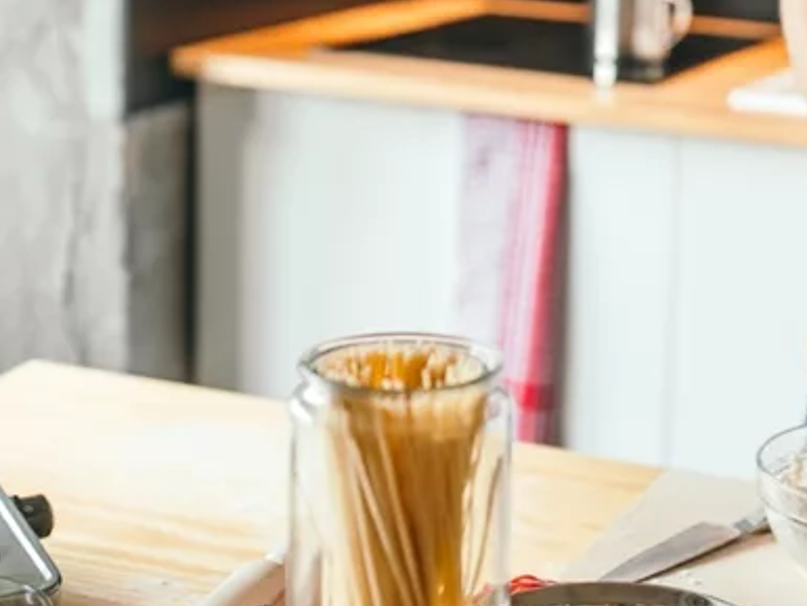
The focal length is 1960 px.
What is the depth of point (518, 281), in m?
2.35
